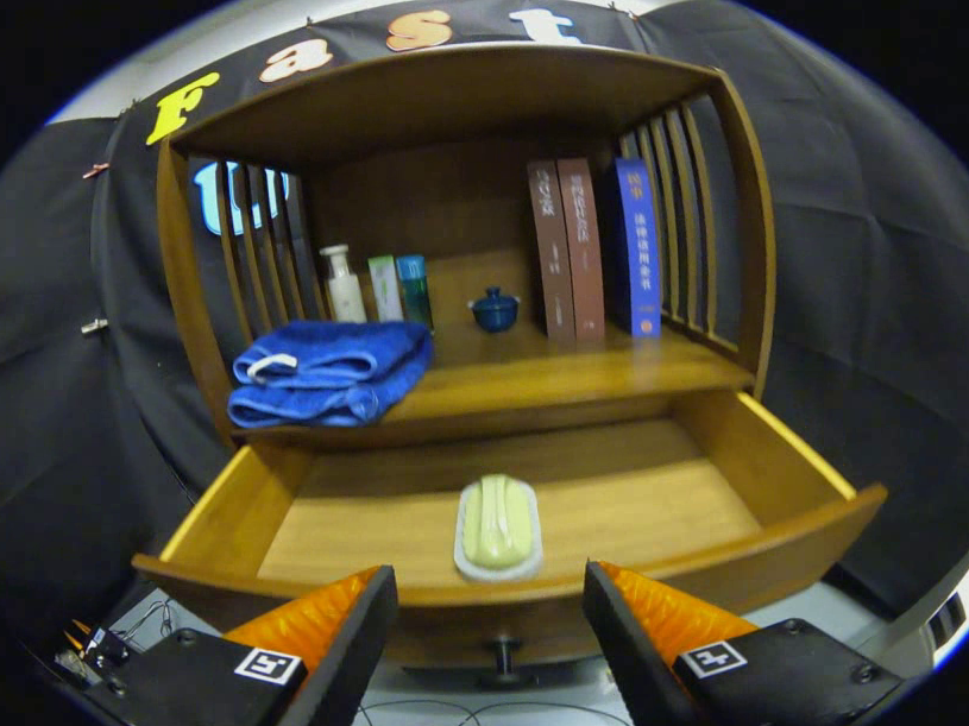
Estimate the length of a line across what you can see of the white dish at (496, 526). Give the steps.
Physical size ~ 7.6 cm
Opposite edges: (454, 528), (541, 528)
Apparent size = 541 - 454 = 87 px
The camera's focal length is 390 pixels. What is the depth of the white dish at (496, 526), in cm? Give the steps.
Depth = focal length * physical size / apparent size = 390 * 7.6 / 87 = 34.1 cm
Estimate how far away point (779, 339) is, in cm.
71.5
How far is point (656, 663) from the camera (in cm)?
6.7
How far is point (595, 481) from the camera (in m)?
0.387
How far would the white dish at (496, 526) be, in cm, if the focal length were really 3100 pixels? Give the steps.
Depth = focal length * physical size / apparent size = 3100 * 7.6 / 87 = 270.8 cm
